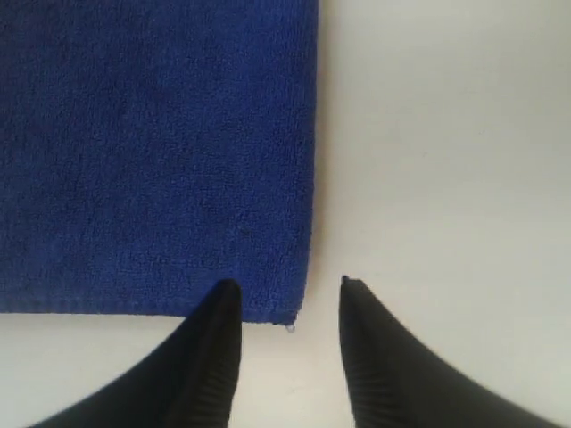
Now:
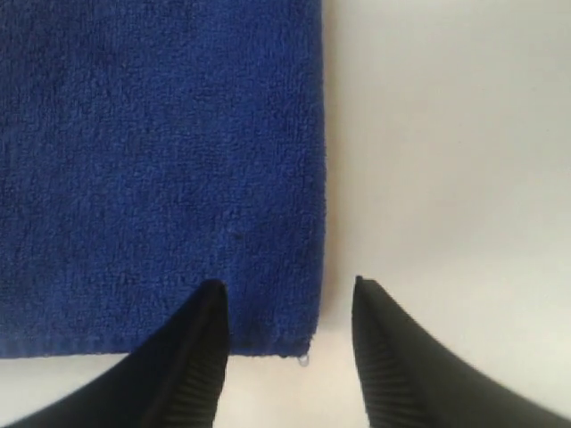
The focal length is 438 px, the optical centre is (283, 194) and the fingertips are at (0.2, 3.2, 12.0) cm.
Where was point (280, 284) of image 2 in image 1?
[275, 270]
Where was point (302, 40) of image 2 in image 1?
[301, 91]
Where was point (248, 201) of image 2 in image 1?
[254, 207]
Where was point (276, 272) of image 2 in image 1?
[272, 261]
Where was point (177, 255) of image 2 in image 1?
[200, 244]
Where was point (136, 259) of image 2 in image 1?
[168, 245]
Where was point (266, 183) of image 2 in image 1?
[268, 194]
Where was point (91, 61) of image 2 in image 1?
[146, 97]
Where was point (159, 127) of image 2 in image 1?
[192, 148]
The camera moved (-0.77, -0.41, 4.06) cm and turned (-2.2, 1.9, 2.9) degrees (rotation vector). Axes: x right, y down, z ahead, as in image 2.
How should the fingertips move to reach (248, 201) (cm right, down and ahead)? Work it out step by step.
In image 1: (254, 207)
Lens distortion: small
Corrected for the turn = (254, 207) rotated by (2.2, -1.9, -2.9) degrees = (240, 192)
Parallax in y = 192 − 201 = -9 px, too small to triangulate
Depth by eye ≈ 12.9 cm
Right of the camera = (x − centre x) × depth ÷ focal length = (248 − 283) × 12.9 ÷ 438 = -1.0 cm
Down from the camera = (y − centre y) × depth ÷ focal length = (201 − 194) × 12.9 ÷ 438 = 0.2 cm
From the fingertips = (right, down, depth) − fingertips = (-1.0, 0.2, 12.9) − (0.2, 3.2, 12.0) = (-1.2, -3.0, 0.9) cm
Between the fingers? no
